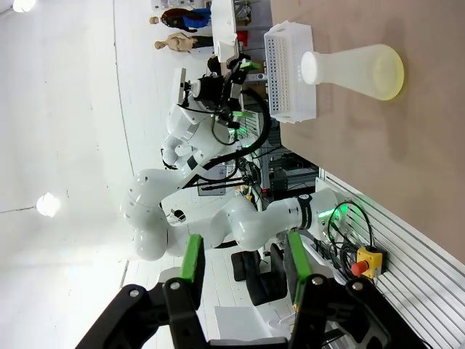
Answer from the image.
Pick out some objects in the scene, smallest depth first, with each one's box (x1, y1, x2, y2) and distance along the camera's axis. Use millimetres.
plastic flask: [301, 44, 404, 100], 339 mm
white plastic basket: [264, 21, 316, 123], 842 mm
black office chair: [231, 244, 288, 306], 2236 mm

